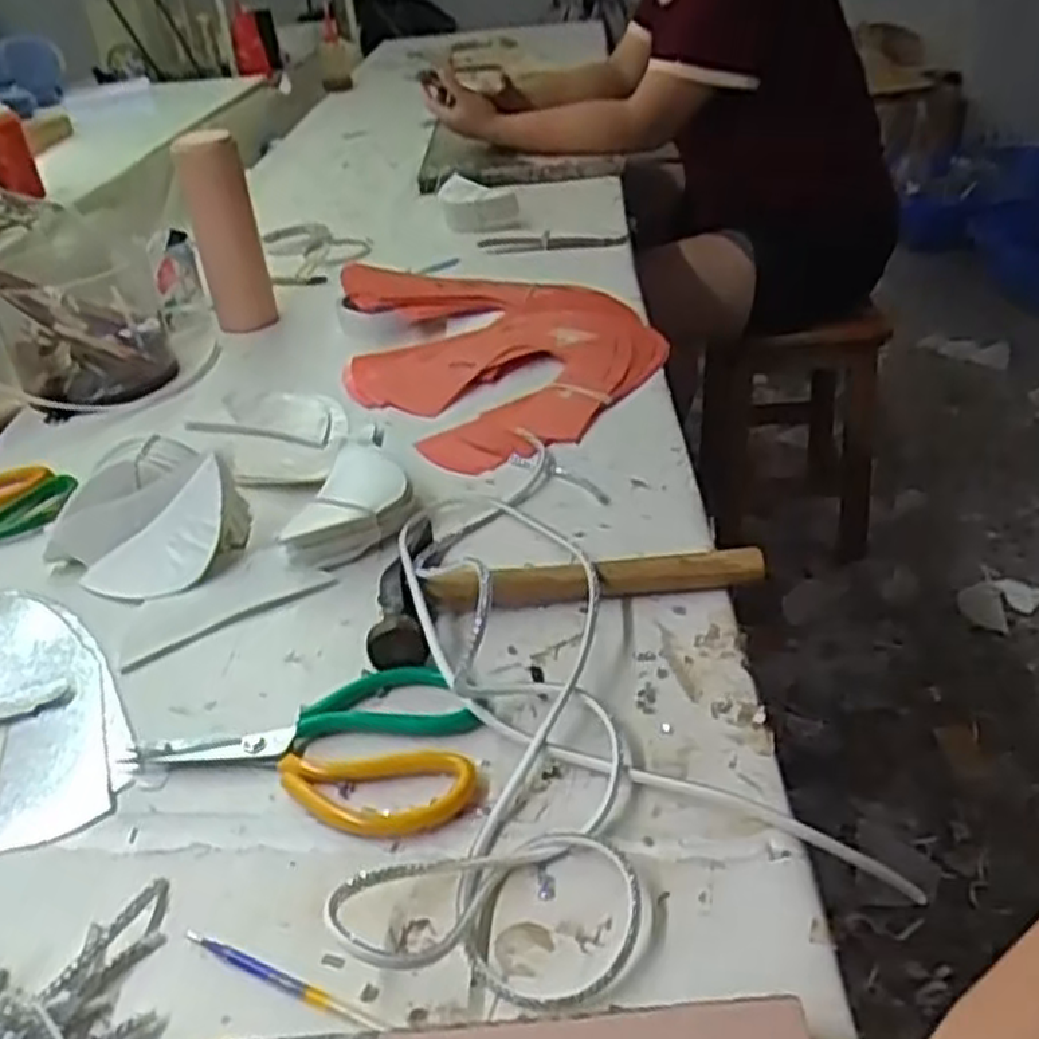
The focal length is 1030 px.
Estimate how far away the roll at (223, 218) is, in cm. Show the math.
Opposite edges: (200, 129), (250, 332)
True size ≈ 20.9 cm
Size in pixels = sqrt((250 - 200)^2 + (332 - 129)^2) = 209 px
Depth = focal length * true size / size in pixels = 1030 * 20.9 / 209 = 103.0 cm
